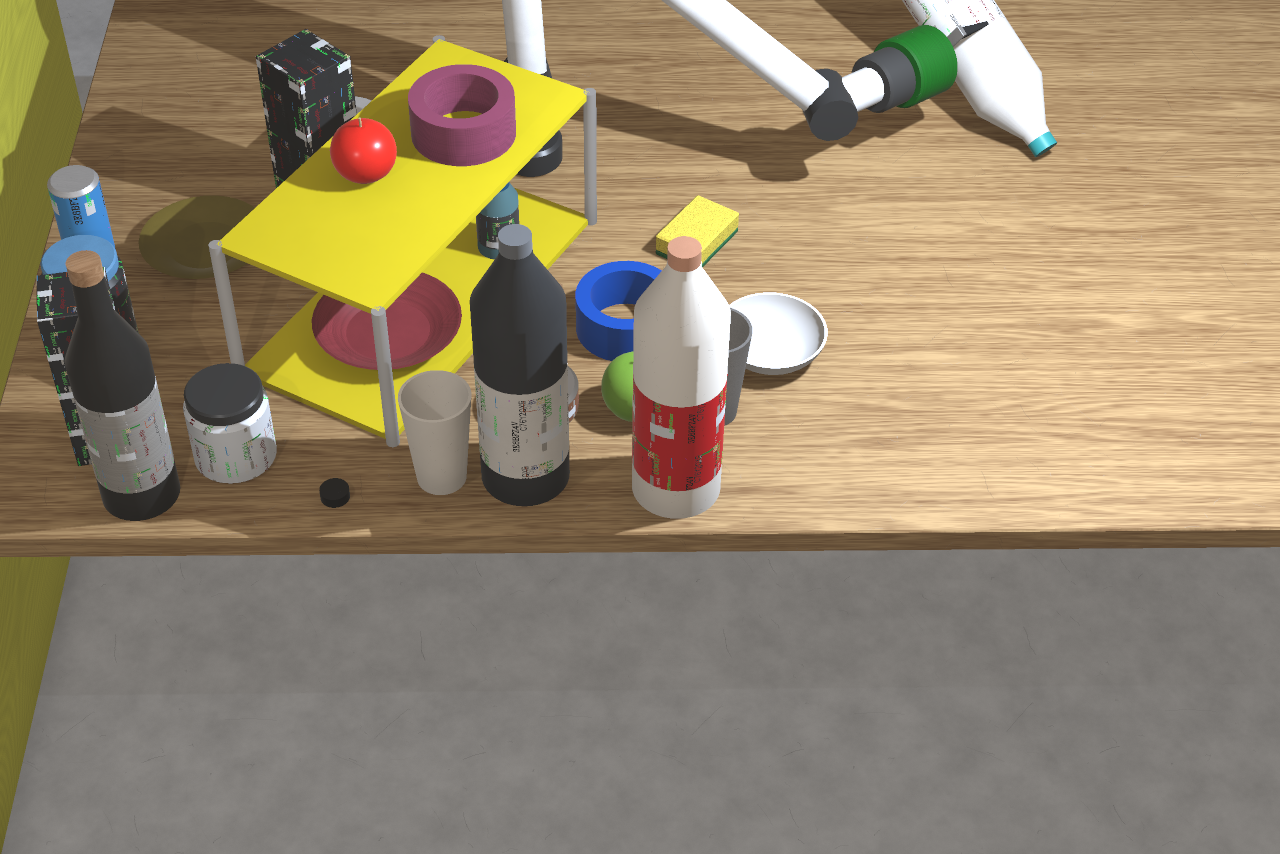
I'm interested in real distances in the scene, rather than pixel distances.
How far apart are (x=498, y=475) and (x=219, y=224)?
529mm

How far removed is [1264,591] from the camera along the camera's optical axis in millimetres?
2678

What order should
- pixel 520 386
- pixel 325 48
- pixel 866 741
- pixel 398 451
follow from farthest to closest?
pixel 866 741, pixel 325 48, pixel 398 451, pixel 520 386

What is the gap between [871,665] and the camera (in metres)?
2.585

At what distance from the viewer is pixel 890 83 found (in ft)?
7.297

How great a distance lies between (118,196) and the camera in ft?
7.461

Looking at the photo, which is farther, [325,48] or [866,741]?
[866,741]

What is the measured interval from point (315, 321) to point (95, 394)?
330 mm

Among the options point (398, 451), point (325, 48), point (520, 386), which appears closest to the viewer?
point (520, 386)

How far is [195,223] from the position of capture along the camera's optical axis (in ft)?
7.337

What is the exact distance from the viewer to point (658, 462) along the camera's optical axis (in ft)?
6.210

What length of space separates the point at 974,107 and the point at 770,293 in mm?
400

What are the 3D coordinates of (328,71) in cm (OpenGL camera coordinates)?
(-33.1, 37.8, -212.0)

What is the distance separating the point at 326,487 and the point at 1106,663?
114.3cm

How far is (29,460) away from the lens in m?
1.988

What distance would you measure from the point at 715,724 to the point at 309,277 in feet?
2.945

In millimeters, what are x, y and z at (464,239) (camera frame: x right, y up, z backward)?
(-195, 209, -2217)

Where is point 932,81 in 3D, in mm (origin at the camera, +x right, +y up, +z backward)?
(331, 391, -2254)

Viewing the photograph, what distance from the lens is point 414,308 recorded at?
83.93 inches

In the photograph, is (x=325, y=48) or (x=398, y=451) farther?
(x=325, y=48)

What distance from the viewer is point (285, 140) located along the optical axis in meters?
2.185

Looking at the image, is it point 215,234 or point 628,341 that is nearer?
point 628,341

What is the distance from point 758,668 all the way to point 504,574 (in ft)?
1.213
